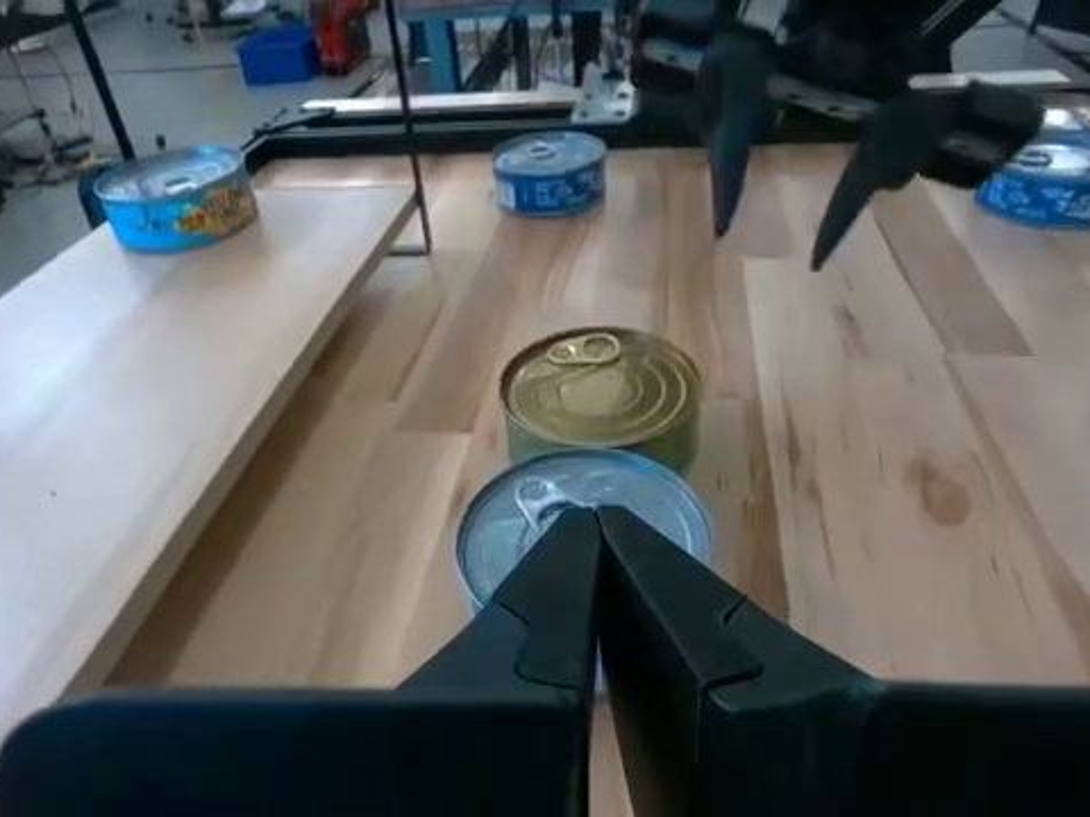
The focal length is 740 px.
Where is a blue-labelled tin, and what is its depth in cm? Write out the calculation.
Pixel: (178, 200)
Endpoints: (110, 220), (247, 180)
Size in the image = √((247 − 110)² + (220 − 180)²) = 143 px
Real size ≈ 7.9 cm
Depth = focal length × real size ÷ size in the image = 740 × 7.9 ÷ 143 = 40.9 cm
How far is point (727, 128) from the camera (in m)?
0.327
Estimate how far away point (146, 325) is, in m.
0.359
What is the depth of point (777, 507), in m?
0.290
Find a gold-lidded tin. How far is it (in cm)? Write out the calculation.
Pixel: (602, 382)
Endpoints: (500, 390), (697, 403)
Size in the image = √((697 − 500)² + (403 − 390)²) = 197 px
Real size ≈ 8.0 cm
Depth = focal length × real size ÷ size in the image = 740 × 8.0 ÷ 197 = 30.1 cm
